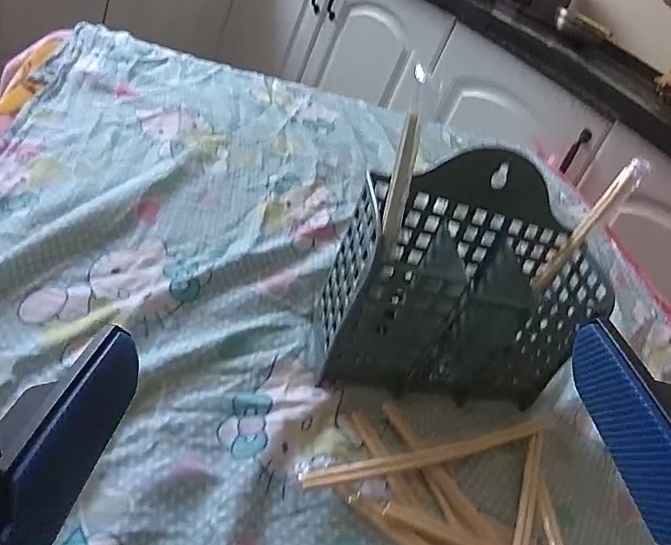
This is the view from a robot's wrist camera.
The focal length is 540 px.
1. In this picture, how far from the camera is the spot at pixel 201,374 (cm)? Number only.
31.6
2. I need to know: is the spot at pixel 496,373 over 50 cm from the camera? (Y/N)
N
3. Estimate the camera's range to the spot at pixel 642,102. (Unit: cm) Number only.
73.6
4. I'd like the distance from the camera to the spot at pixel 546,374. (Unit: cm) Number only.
36.9
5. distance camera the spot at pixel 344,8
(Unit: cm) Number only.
118.4
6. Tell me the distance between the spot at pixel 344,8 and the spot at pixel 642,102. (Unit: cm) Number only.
75.6
